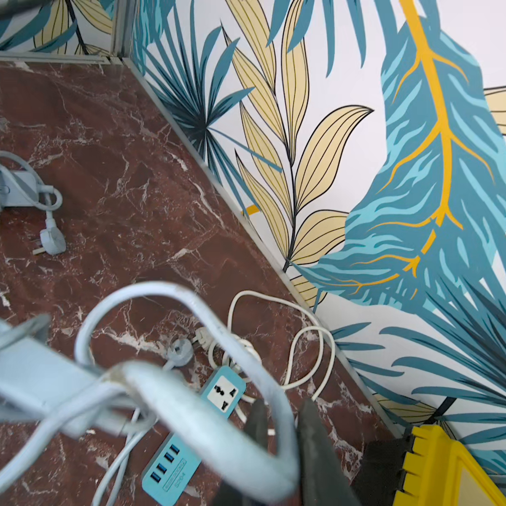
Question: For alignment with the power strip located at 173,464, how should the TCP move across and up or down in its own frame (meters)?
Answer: Go 0.135 m to the left and 0.295 m down.

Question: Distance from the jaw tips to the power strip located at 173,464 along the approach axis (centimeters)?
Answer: About 14.1 cm.

